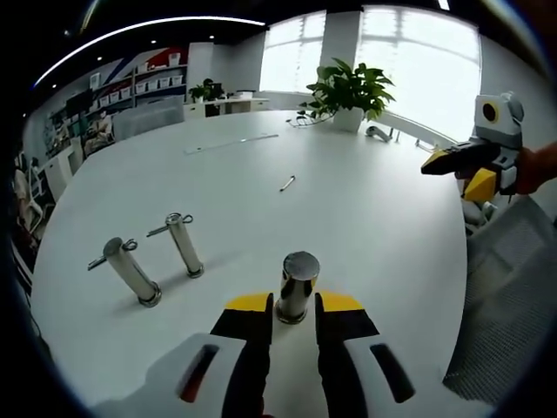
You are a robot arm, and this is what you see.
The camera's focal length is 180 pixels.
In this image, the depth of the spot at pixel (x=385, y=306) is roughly 13.8 centimeters.
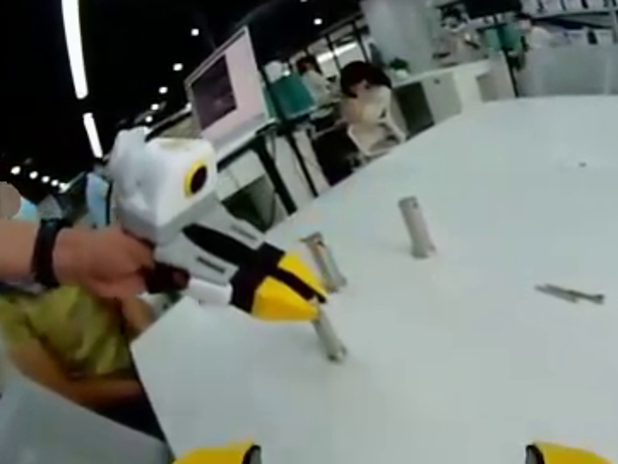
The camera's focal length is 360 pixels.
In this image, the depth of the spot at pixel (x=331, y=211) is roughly 63.6 centimeters.
